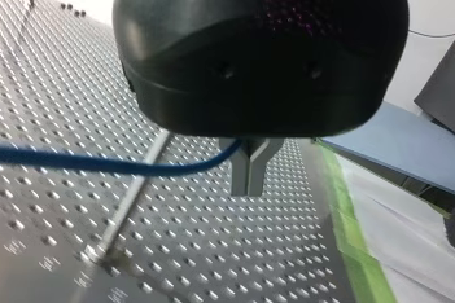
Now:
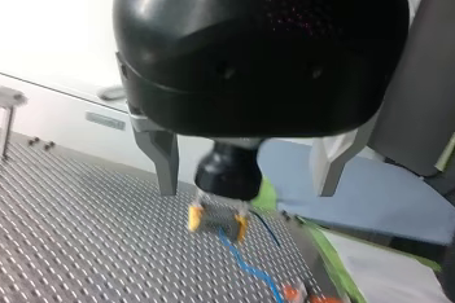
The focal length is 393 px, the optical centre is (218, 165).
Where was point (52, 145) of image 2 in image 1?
[83, 14]
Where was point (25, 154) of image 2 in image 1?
[52, 9]
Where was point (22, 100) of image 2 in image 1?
out of view
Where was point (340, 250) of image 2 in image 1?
[347, 171]
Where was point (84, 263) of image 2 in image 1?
[73, 84]
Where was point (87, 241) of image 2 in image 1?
[83, 74]
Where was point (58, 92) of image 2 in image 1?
out of view
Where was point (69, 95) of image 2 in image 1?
out of view
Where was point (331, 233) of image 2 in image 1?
[344, 159]
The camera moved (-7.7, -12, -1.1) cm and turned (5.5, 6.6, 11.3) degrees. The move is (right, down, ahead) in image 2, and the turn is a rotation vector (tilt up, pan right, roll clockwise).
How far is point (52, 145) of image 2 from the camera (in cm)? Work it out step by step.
Same point in image 1: (83, 14)
Lens distortion: small
Without the rotation = (83, 14) rotated by (-5.5, -6.6, -11.3) degrees = (11, 83)
Disparity in y = 83 − 145 = -62 px
Pixels from centre = 83 − 165 = -82 px
Depth = (focal length × move down − pixels from centre × move ahead) / disparity = (393 × (-12) − (-82) × (-1.1)) / (-62) = (-4716 − 90.2) / (-62) = -4806.2 / (-62) = 77.5 cm
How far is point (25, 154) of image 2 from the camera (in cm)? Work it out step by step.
Same point in image 1: (52, 9)
Lens distortion: small
Without the rotation = (52, 9) rotated by (-5.5, -6.6, -11.3) degrees = (-23, 84)
Disparity in y = 84 − 154 = -70 px
Pixels from centre = 84 − 165 = -81 px
Depth = (focal length × move down − pixels from centre × move ahead) / disparity = (393 × (-12) − (-81) × (-1.1)) / (-70) = (-4716 − 89.1) / (-70) = -4805.1 / (-70) = 68.6 cm
